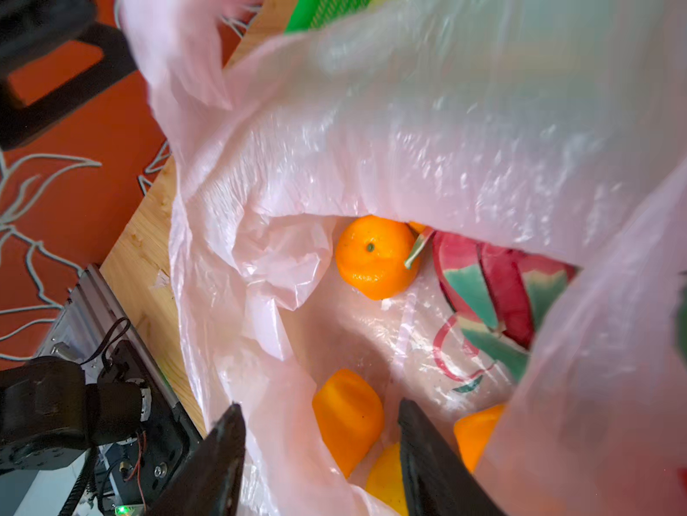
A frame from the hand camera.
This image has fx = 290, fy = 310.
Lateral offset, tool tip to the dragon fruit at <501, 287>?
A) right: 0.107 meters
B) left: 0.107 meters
A

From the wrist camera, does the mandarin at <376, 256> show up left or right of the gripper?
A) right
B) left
A

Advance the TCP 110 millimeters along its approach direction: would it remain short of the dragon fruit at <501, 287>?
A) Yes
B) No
B

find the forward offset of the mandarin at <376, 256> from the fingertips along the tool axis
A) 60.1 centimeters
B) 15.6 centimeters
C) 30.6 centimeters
B

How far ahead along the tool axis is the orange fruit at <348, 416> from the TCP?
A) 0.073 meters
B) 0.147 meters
A

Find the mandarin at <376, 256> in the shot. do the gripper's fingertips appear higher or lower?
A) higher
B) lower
B

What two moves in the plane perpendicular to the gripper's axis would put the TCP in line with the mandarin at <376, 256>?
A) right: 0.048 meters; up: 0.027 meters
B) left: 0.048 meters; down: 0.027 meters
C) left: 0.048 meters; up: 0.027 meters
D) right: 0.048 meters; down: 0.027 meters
D

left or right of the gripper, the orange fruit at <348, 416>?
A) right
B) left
A

